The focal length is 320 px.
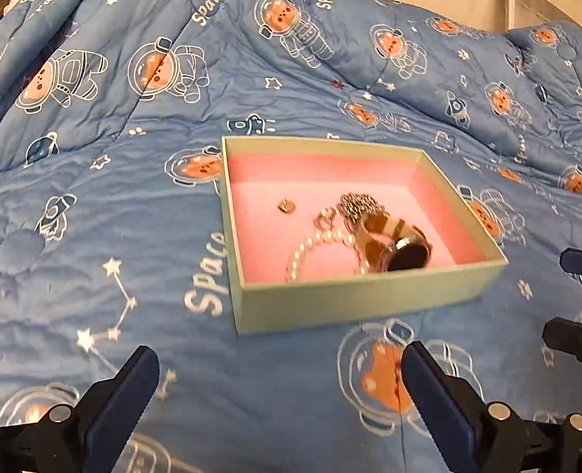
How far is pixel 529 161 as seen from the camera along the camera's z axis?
0.46 meters

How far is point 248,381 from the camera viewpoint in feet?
0.52

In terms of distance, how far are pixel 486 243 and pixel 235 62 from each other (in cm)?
37.0

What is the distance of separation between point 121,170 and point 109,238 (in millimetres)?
90

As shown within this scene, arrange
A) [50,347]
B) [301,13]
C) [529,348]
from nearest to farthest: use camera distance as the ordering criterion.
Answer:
[50,347] → [529,348] → [301,13]

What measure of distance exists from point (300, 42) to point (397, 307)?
0.40 m

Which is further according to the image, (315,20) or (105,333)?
(315,20)

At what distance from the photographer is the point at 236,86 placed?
0.39 m

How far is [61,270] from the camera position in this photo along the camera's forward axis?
18.1 centimetres

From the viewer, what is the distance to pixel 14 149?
248 millimetres

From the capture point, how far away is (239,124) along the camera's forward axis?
0.37 metres

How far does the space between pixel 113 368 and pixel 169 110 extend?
300mm

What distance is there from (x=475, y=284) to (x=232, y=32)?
41.5 centimetres

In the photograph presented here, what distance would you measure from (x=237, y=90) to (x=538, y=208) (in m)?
0.43

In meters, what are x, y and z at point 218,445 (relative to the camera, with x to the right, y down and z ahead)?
(-0.034, 0.099, 0.127)

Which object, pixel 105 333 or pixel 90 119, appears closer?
pixel 105 333

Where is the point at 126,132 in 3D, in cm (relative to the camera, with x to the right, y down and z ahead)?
(-18.6, -12.1, 31.8)

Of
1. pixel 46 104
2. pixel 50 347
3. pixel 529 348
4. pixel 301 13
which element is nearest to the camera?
pixel 50 347

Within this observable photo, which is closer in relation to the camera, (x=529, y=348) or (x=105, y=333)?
(x=105, y=333)

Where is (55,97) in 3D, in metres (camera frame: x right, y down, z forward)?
(-0.255, -0.158, 0.256)

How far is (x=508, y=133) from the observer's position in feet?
1.53

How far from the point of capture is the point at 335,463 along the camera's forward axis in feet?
0.42

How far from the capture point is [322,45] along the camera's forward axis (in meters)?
0.42
